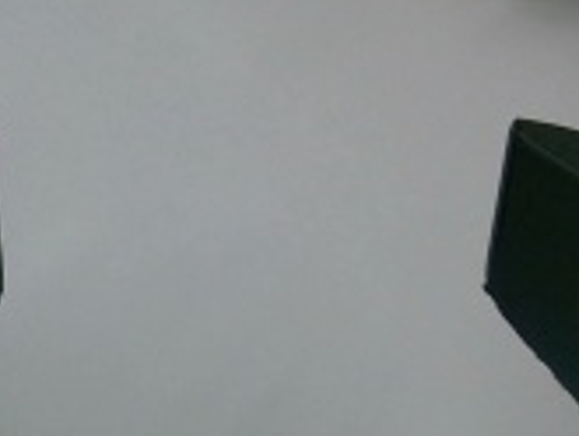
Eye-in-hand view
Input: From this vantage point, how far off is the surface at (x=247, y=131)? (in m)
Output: approx. 0.30m
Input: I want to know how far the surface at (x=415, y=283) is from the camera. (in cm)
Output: approx. 27cm
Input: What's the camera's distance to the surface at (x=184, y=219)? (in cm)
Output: approx. 26cm
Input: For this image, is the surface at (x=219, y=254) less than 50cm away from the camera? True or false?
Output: true
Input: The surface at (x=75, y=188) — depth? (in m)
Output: approx. 0.26m
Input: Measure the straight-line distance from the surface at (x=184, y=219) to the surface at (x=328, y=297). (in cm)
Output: approx. 6cm
